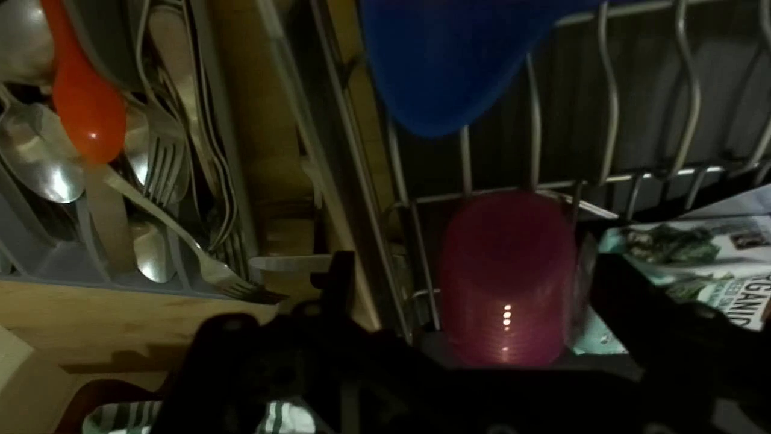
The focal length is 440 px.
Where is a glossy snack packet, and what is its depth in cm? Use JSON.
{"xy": [702, 250], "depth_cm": 22.0}
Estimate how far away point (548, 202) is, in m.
0.202
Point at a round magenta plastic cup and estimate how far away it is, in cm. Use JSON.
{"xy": [509, 278], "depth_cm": 18.7}
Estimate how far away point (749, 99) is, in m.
0.224
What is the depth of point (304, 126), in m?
0.144
